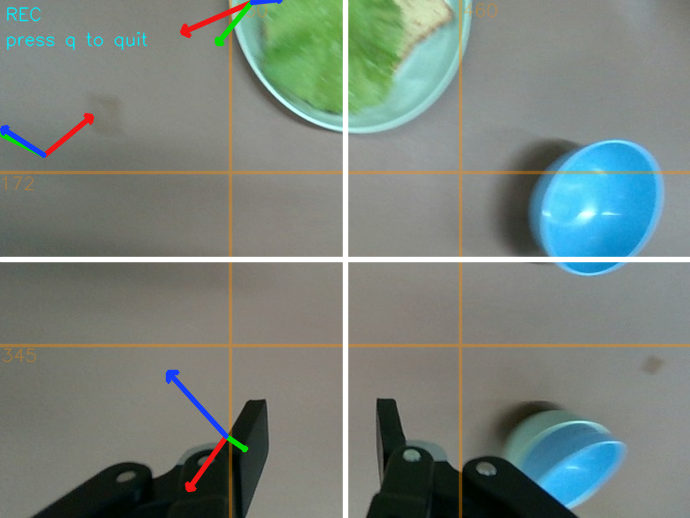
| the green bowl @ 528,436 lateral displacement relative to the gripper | right by 22.1 cm |
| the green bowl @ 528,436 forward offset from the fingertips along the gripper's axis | 30.7 cm |
